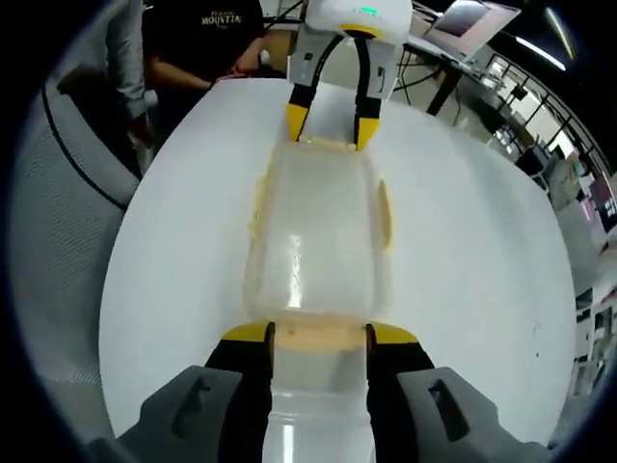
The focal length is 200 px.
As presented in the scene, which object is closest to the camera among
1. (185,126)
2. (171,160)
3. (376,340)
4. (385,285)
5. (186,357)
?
(376,340)

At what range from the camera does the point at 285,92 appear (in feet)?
0.902

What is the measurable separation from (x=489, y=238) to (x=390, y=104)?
0.963 ft

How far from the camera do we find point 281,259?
155mm

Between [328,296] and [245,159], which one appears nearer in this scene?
[328,296]

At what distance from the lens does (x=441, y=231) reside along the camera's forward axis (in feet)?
0.638

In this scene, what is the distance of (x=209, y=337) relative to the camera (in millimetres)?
120

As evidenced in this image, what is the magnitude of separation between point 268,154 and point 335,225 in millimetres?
106

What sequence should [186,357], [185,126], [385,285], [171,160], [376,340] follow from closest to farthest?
[376,340] → [186,357] → [385,285] → [171,160] → [185,126]

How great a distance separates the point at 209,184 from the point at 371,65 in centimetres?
19.1

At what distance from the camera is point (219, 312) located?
0.129 m

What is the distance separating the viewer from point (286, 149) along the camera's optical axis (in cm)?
20.9

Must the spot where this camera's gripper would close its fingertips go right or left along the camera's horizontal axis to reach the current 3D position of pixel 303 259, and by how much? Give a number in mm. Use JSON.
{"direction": "left", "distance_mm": 22}

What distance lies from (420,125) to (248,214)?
0.334 m

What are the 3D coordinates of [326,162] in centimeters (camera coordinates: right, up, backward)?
(0.9, 7.7, -20.8)

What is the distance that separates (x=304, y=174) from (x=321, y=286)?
11.0cm

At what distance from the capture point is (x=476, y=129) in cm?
240.8

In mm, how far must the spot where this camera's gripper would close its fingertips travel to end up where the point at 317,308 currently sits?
19

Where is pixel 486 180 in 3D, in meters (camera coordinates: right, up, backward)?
(0.314, 0.101, -0.274)

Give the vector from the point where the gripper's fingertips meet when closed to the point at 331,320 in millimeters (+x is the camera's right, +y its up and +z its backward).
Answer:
(-1, -6, -10)

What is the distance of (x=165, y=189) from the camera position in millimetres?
165

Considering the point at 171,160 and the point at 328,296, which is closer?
the point at 328,296

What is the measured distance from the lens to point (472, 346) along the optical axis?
0.141 meters

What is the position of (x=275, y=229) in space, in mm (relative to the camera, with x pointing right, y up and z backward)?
(-34, 5, -165)

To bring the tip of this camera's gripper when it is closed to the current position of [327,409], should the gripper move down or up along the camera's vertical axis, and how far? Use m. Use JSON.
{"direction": "down", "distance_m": 0.071}

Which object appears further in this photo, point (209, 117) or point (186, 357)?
point (209, 117)

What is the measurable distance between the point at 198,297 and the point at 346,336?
0.114 metres
